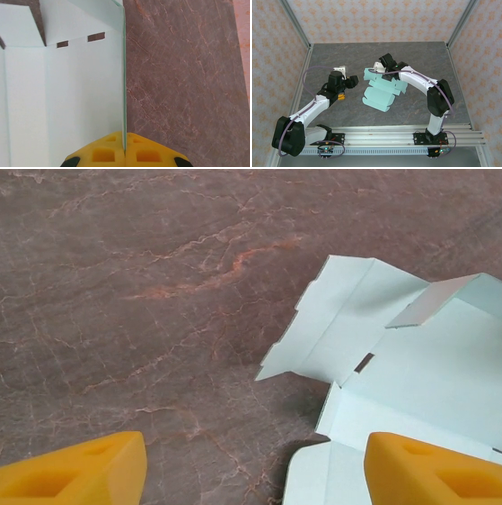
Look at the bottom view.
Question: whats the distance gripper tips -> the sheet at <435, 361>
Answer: 20.5 centimetres

